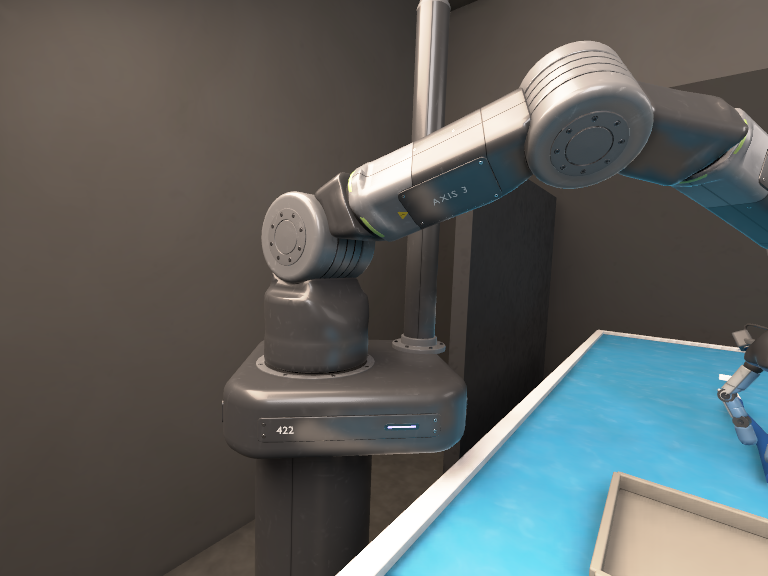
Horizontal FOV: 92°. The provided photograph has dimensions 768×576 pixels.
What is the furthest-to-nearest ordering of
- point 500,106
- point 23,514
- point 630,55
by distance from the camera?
point 630,55 → point 23,514 → point 500,106

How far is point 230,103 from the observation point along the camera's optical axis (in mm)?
1181

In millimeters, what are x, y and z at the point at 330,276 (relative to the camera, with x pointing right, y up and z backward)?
(-70, 15, -487)

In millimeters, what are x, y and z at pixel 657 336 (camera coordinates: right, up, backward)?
(1116, -198, -1507)

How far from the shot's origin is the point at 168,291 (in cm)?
107.7

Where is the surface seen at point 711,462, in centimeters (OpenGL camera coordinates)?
(46.4, -24.7, -52.4)

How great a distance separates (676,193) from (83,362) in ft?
6.735

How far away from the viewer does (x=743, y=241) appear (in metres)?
1.342

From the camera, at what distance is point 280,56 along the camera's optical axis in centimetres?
131.4

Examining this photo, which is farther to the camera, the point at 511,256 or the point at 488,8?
the point at 488,8

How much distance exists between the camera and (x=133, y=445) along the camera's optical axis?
1.035 metres

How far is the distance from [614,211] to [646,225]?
0.132m

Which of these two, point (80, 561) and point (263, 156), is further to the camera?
point (263, 156)

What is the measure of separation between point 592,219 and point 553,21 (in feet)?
3.287

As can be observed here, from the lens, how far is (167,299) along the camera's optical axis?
1076 mm

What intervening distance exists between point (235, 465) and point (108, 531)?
374 mm

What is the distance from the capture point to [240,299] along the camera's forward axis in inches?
49.75

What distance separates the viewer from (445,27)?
1.854 feet

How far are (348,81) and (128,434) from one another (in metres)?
1.520

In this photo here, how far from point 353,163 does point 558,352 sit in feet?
4.233

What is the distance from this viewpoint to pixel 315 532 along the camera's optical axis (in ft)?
1.565

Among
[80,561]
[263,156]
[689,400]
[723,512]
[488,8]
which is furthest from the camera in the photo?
[488,8]

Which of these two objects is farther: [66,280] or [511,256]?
[511,256]
